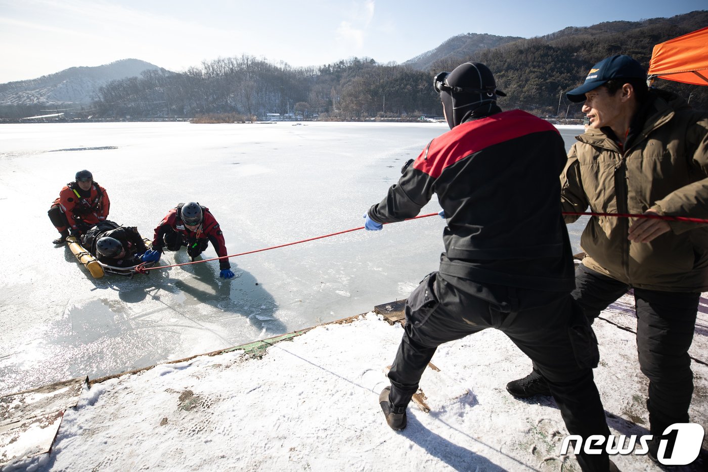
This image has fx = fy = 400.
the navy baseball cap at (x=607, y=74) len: 29 centimeters
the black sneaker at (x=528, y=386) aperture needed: 9 centimeters
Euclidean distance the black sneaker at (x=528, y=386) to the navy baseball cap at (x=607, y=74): 129 centimeters
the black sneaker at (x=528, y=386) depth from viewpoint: 173 centimeters
